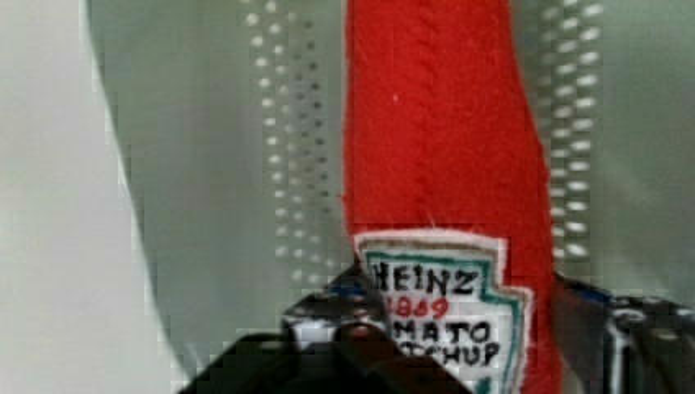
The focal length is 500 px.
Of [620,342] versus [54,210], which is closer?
[620,342]

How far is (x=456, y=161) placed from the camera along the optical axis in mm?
154

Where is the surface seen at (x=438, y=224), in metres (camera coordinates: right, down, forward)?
(0.026, 0.010, 0.157)

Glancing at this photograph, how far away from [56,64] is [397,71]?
0.127m

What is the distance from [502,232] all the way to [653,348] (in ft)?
0.187

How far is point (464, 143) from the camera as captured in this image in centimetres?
15.4

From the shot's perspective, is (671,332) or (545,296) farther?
(545,296)

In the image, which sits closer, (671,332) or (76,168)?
(671,332)

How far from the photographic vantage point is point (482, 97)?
0.503 ft

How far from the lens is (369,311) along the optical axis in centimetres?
12.2

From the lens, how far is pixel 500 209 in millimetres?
156

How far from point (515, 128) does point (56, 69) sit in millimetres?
163

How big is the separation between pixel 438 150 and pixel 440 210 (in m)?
0.019

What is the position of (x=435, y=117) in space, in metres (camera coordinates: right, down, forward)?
(0.024, -0.023, 0.153)

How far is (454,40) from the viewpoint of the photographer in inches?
5.97

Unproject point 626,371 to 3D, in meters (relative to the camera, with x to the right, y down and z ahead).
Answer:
(0.061, 0.040, 0.115)

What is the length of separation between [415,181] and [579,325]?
0.060 m

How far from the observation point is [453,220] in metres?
0.156

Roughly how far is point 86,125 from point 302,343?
13.0 centimetres

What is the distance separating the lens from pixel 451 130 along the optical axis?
153mm

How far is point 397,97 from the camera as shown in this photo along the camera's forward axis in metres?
0.154
